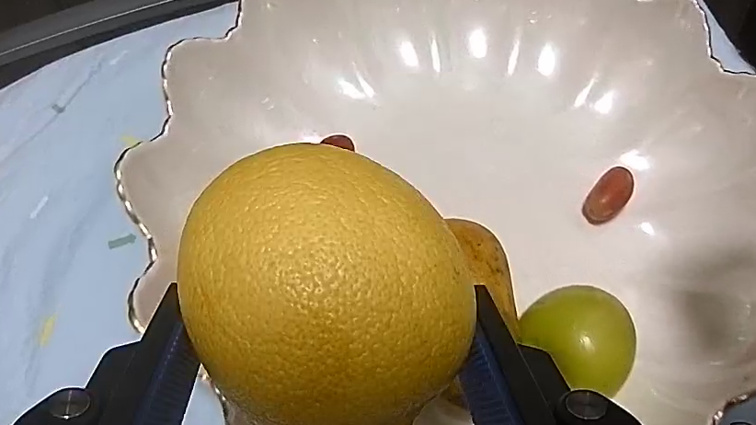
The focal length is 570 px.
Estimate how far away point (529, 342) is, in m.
0.180
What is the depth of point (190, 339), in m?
0.098
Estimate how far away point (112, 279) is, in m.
0.254
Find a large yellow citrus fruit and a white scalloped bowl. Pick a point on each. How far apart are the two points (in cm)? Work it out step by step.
Large yellow citrus fruit: pixel (325, 284), depth: about 8.6 cm
White scalloped bowl: pixel (494, 73), depth: about 29.3 cm
Gap across the image: about 11.0 cm
Depth gap = 29.3 - 8.6 = 20.7 cm
Straight-line distance = sqrt(gap across the image^2 + depth gap^2) = sqrt(11.0^2 + 20.7^2) = 23.4 cm
